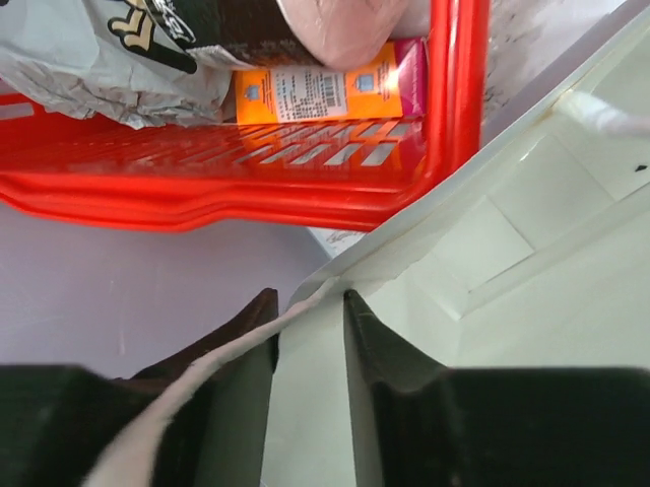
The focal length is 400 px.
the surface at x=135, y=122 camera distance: 25.0 cm
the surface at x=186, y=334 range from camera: 30.6 cm
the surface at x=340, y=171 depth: 14.6 cm
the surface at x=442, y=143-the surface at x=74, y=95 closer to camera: The surface at x=442, y=143
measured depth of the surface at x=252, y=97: 26.9 cm
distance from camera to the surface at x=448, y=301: 34.4 cm
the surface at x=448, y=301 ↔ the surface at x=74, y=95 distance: 30.6 cm
